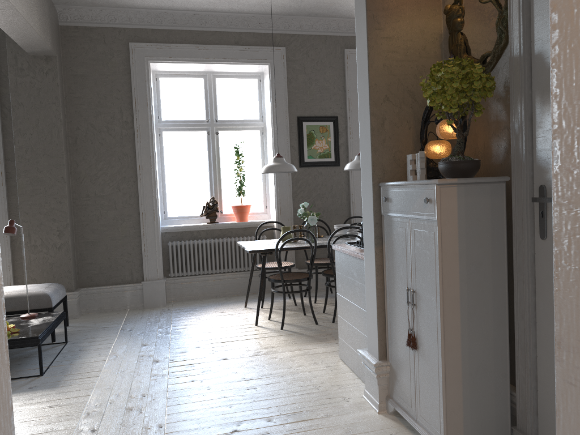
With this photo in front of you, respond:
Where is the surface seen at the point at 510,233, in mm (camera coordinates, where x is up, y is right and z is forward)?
(-76, 935, 2366)

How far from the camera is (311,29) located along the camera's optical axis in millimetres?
6076

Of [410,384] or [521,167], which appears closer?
[521,167]

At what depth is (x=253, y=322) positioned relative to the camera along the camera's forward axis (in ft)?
16.1

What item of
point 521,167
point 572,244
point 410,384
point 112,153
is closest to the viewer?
point 572,244

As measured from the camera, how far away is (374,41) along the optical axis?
2742mm

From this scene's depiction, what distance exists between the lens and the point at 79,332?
15.7ft

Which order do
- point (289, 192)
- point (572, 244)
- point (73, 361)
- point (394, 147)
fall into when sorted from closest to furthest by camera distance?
1. point (572, 244)
2. point (394, 147)
3. point (73, 361)
4. point (289, 192)

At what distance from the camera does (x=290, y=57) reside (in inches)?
238

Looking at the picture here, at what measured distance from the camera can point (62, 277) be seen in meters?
5.32

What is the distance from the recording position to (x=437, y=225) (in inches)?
85.6

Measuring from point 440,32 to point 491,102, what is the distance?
2.11 ft

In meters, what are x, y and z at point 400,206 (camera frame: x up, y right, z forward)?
(0.06, 0.45, 2.53)

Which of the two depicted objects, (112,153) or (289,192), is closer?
(112,153)

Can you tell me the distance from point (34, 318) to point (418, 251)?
342 cm

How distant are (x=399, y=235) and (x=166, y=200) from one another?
420cm

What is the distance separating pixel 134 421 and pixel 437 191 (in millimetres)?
2114

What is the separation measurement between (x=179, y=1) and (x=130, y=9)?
1.88 ft

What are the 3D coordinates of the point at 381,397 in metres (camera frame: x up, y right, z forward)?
(-1.01, 0.39, 2.83)

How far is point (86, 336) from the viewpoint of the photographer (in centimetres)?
464

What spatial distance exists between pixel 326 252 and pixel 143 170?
7.78 ft

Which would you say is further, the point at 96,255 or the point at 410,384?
the point at 96,255

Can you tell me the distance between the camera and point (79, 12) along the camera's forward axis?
5370mm
